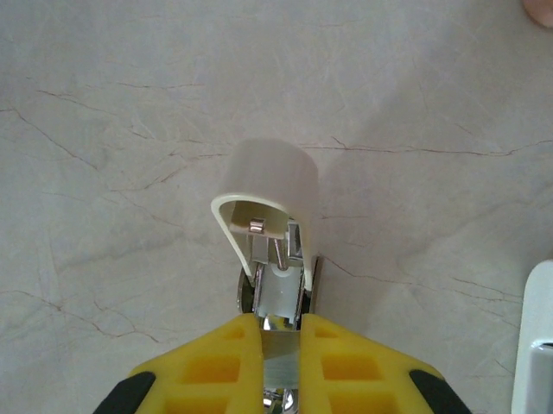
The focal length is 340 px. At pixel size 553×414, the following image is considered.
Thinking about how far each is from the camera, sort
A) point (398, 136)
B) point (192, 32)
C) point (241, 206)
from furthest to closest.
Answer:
point (192, 32)
point (398, 136)
point (241, 206)

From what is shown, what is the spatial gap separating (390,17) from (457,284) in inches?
4.31

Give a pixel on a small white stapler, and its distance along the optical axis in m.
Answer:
(268, 197), 0.066 m

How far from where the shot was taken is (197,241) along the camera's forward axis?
146 millimetres

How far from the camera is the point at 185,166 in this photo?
0.493 feet

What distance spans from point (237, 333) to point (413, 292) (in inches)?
3.06

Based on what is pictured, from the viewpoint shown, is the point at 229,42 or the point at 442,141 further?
the point at 229,42

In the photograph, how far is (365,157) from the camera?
13.6cm

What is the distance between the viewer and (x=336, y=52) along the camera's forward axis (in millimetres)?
142

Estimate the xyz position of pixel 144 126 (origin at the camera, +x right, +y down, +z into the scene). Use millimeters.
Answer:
(-59, -38, 156)

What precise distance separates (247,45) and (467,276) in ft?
0.428

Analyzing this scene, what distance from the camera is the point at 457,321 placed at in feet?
0.407

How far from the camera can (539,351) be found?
11.0cm

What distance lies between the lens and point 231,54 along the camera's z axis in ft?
0.495

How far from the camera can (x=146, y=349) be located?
0.481 ft

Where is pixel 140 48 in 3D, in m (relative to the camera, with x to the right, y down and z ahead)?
(-0.063, -0.076, 0.160)

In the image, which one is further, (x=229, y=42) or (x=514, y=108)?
(x=229, y=42)

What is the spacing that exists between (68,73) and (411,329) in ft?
0.638
